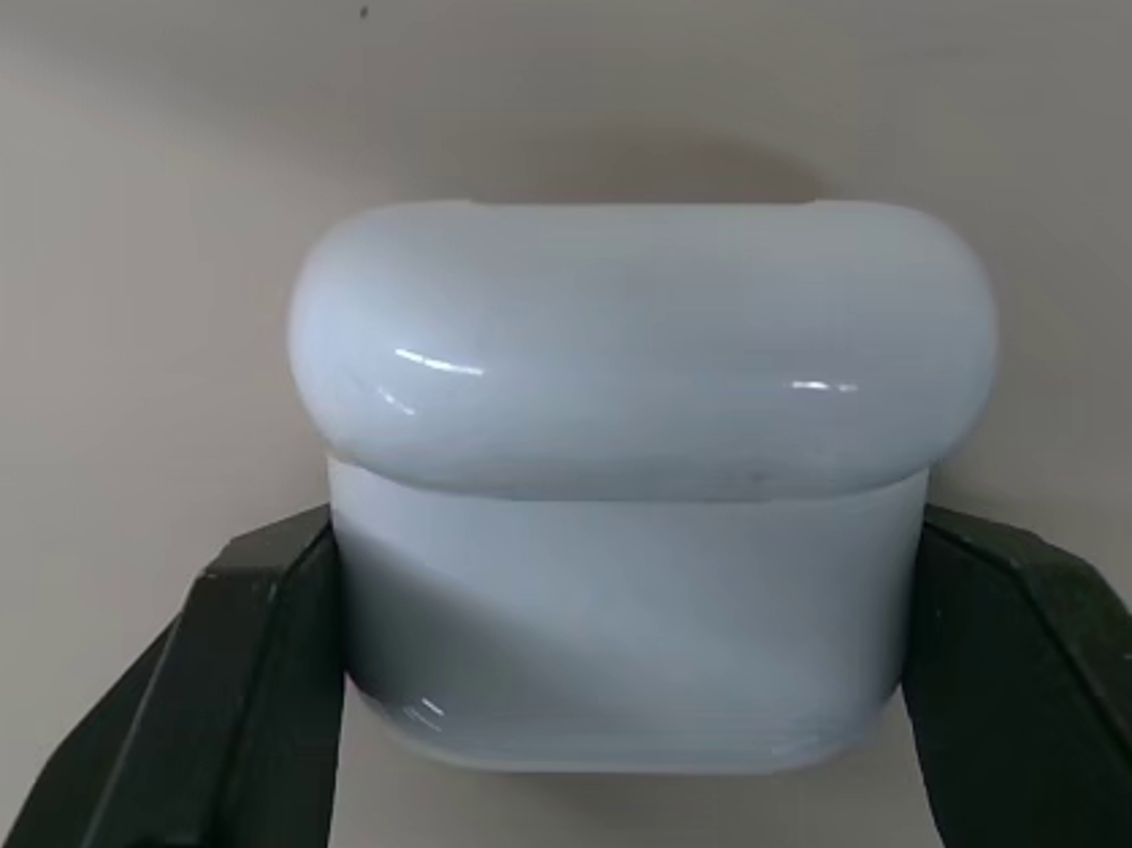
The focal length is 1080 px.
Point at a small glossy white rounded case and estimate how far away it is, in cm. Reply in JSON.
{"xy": [643, 494], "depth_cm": 7.9}
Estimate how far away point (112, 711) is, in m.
0.068
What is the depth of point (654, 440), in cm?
7.5
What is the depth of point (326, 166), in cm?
9.3
